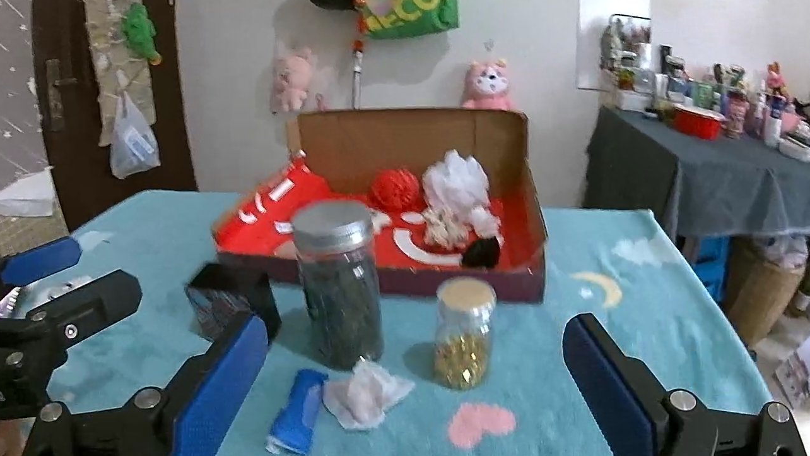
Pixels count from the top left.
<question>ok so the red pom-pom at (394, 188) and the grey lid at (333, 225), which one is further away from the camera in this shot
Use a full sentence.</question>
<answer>Given the red pom-pom at (394, 188) and the grey lid at (333, 225), the farther one from the lens is the red pom-pom.</answer>
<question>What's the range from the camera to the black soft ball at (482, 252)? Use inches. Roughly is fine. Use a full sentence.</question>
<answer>The z-distance from the camera to the black soft ball at (482, 252) is 16 in.</answer>
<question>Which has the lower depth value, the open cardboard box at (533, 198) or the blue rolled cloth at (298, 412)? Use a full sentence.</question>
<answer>Of the open cardboard box at (533, 198) and the blue rolled cloth at (298, 412), the camera is closer to the blue rolled cloth.</answer>
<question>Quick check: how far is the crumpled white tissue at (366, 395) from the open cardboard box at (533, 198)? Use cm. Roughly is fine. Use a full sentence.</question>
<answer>The crumpled white tissue at (366, 395) and the open cardboard box at (533, 198) sit about 28 cm from each other.</answer>
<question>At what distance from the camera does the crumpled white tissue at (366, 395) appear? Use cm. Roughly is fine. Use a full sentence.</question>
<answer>Relative to the camera, the crumpled white tissue at (366, 395) sits at a depth of 25 cm.</answer>
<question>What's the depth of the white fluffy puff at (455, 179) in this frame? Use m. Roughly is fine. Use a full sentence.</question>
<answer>The range from the camera to the white fluffy puff at (455, 179) is 0.53 m.</answer>
